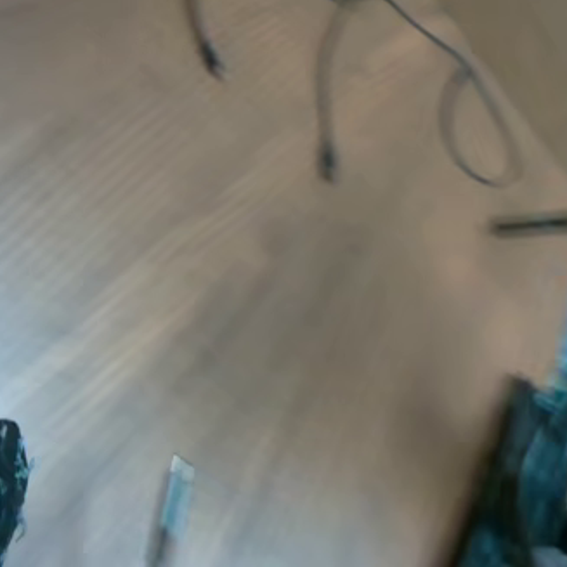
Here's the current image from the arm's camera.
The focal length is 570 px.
<question>in gripper-cam coordinates, is the small pale tag at column 172, row 496 an up move or a down move?</question>
<answer>down</answer>
<question>Does the small pale tag at column 172, row 496 appear on the left or right relative to the tool tip?</question>
<answer>left</answer>
<question>From this vantage point, how far off is the small pale tag at column 172, row 496? Report lengths in centimeters.</question>
<answer>37.9</answer>
